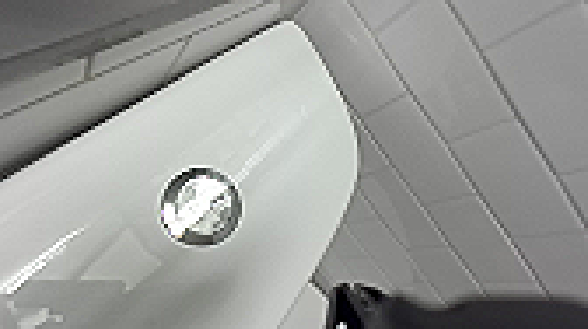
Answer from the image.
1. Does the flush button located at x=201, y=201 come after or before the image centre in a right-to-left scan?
after
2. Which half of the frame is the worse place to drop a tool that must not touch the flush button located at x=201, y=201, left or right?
left
